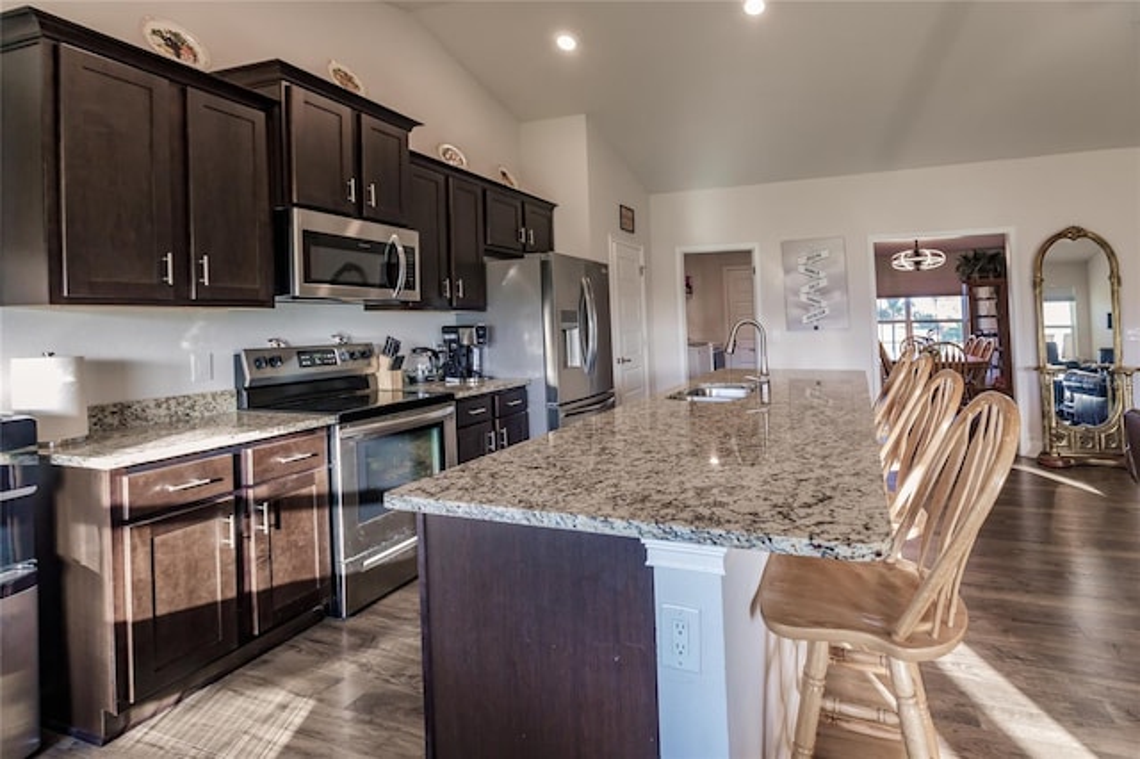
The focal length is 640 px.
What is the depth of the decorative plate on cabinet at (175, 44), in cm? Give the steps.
Endpoints: (141, 28), (207, 56)
Real size ≈ 29.1 cm
Size in pixels = sqrt((207 - 141)^2 + (56 - 28)^2) = 72 px
Depth = focal length * real size / size in pixels = 640 * 29.1 / 72 = 258.7 cm
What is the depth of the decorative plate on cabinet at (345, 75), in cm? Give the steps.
Endpoints: (327, 66), (364, 90)
Real size ≈ 24.2 cm
Size in pixels = sqrt((364 - 327)^2 + (90 - 66)^2) = 44 px
Depth = focal length * real size / size in pixels = 640 * 24.2 / 44 = 352.0 cm
